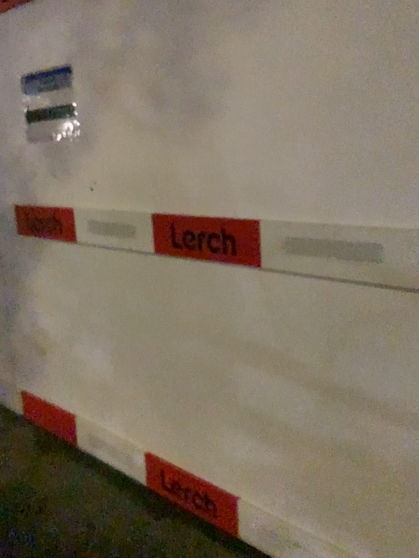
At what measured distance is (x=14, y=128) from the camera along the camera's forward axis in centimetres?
274

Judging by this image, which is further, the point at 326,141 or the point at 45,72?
the point at 45,72

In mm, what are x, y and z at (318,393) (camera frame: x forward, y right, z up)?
(1802, 323, -337)

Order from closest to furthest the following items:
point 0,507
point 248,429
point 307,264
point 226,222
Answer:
point 307,264, point 226,222, point 248,429, point 0,507

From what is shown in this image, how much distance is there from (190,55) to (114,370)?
133 cm

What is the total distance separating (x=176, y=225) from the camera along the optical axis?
2069 mm

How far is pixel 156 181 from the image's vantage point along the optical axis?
212 centimetres

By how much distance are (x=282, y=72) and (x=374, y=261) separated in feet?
1.93

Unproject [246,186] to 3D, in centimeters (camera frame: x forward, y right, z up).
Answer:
(183, 11, 28)

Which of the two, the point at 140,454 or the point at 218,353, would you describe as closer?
the point at 218,353

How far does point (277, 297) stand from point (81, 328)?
115cm

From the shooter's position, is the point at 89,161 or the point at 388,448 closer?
the point at 388,448

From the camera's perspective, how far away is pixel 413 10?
4.51 ft

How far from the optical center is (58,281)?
2732 millimetres

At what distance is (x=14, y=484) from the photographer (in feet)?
8.23

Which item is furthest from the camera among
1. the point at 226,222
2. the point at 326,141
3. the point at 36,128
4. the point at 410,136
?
the point at 36,128

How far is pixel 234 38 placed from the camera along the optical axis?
1.75m

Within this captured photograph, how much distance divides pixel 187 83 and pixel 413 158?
2.67 ft

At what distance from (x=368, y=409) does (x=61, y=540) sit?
3.95ft

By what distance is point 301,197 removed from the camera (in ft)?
5.58

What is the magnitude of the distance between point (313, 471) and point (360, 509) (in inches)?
6.9

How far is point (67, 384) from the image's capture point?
2.85 metres

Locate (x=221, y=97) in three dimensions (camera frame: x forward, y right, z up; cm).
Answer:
(183, 4, 56)
